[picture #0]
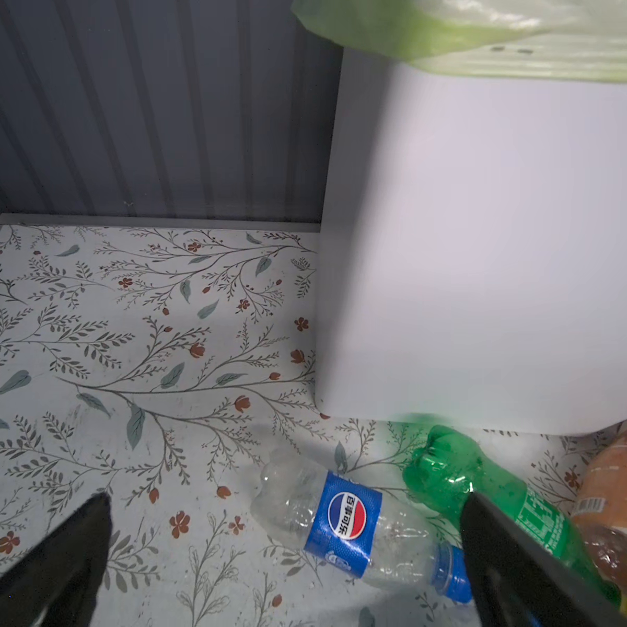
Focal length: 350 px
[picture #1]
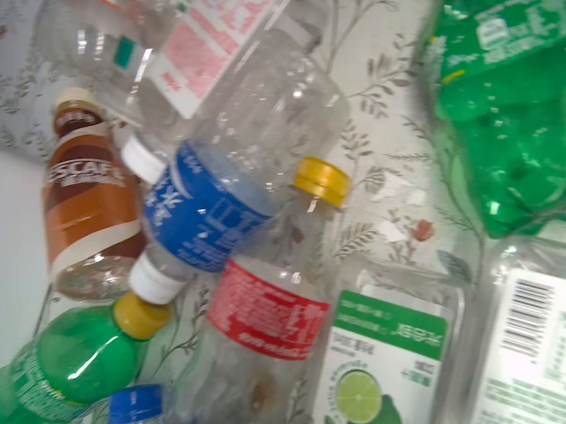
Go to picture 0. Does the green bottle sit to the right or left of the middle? Right
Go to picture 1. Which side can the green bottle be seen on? Left
